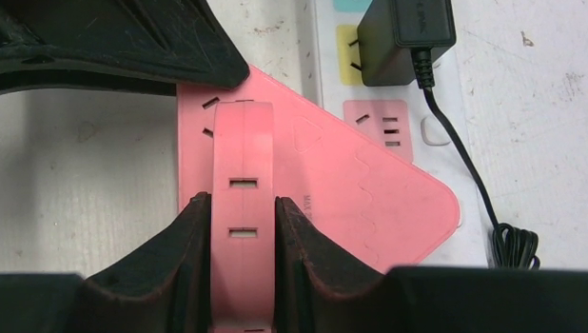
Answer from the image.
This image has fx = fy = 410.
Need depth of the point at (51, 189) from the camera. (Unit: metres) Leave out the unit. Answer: 0.207
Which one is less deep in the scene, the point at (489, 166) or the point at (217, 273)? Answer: point at (217, 273)
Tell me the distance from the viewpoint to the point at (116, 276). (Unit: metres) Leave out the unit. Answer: 0.075
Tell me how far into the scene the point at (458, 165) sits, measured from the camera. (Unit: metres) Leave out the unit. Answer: 0.233
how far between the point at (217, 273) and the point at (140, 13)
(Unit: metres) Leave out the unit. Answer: 0.091
